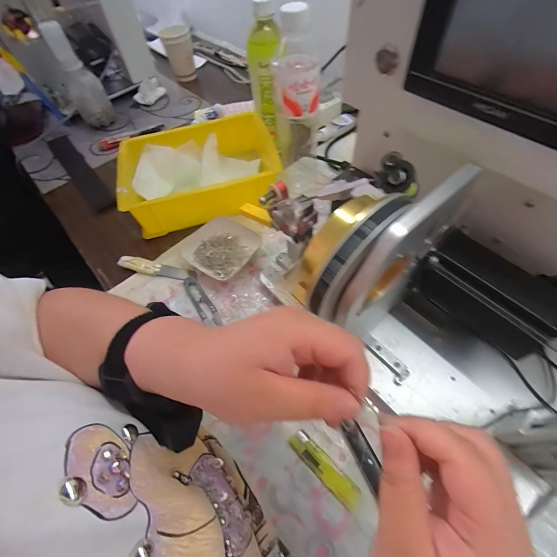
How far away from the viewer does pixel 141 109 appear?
690mm

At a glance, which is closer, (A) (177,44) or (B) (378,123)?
(B) (378,123)

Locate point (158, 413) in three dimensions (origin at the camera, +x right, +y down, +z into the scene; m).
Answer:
(-0.094, 0.106, 0.232)

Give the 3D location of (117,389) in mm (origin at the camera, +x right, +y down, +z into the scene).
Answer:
(-122, 84, 223)

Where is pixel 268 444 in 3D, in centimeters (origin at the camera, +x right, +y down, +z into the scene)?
(-1.0, 17.4, 31.0)

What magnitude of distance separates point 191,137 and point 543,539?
664 mm

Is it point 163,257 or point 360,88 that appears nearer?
point 360,88

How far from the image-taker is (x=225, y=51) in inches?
30.78

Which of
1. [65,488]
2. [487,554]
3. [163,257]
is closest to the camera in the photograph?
[487,554]

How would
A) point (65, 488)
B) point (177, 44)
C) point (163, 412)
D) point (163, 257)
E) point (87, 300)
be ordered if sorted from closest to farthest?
1. point (65, 488)
2. point (163, 412)
3. point (87, 300)
4. point (163, 257)
5. point (177, 44)

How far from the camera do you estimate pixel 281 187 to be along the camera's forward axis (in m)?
0.31

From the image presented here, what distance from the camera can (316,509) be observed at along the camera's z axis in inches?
11.06

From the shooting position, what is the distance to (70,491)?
154 mm

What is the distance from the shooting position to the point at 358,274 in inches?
7.93

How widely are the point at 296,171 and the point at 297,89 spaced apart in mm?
166

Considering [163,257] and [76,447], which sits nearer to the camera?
[76,447]

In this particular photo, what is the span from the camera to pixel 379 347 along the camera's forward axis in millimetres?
329

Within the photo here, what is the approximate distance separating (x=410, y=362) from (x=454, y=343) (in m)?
0.05

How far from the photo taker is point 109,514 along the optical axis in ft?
0.52

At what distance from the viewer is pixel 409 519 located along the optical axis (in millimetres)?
134

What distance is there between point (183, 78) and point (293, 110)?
0.52 meters

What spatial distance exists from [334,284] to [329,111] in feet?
1.64
